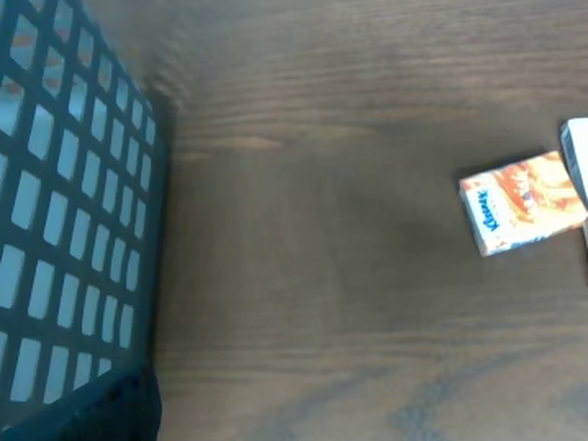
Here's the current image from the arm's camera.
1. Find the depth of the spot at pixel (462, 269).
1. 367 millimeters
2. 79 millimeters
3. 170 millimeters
1. 367 millimeters
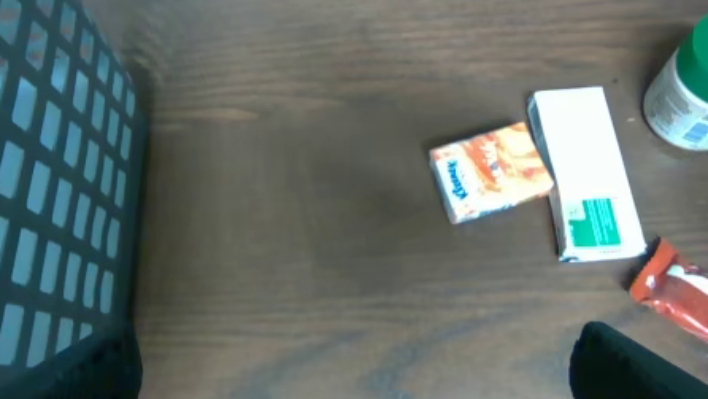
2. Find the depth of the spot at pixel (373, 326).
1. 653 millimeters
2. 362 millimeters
2. 362 millimeters
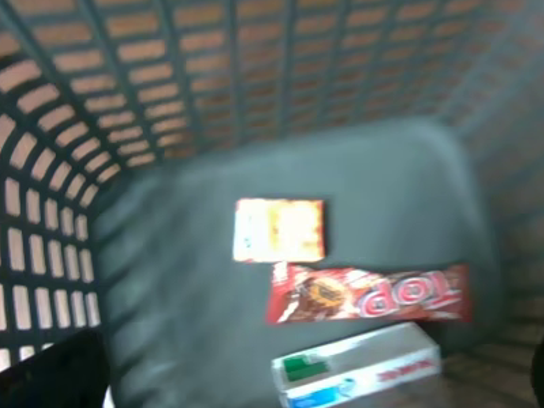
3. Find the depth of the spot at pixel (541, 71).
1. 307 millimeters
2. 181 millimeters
1. 307 millimeters
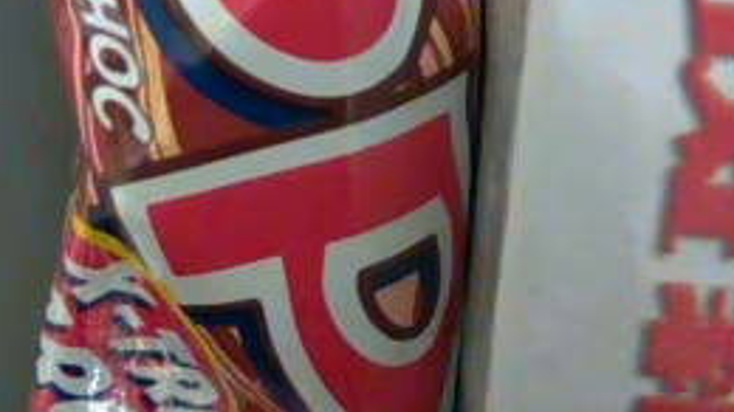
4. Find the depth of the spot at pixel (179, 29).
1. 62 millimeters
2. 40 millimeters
1. 62 millimeters
